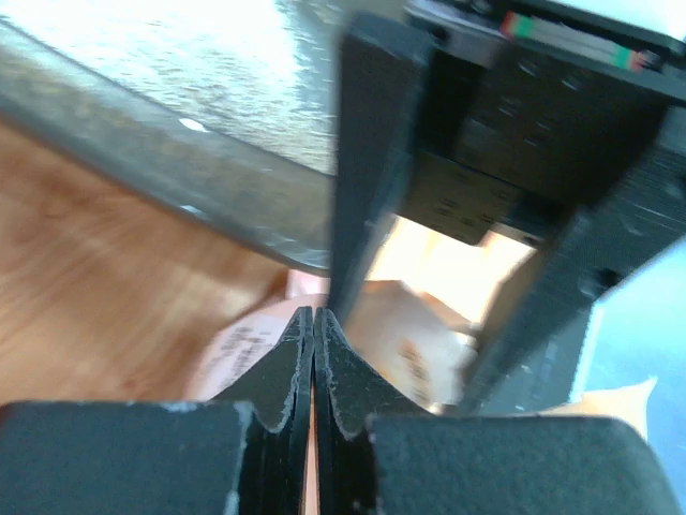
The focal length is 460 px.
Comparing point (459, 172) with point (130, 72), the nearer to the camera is point (459, 172).
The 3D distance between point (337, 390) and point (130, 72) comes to 28.1 centimetres.
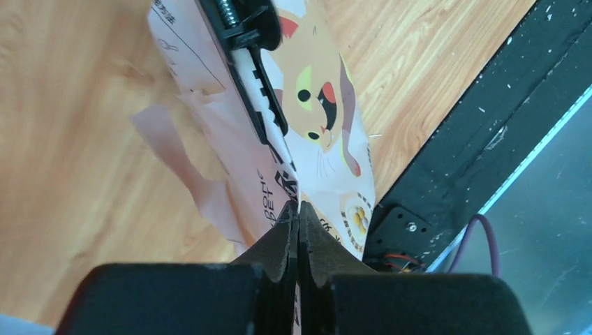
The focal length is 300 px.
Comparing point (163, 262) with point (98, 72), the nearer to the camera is point (98, 72).
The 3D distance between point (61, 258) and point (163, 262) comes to 10.4 centimetres.
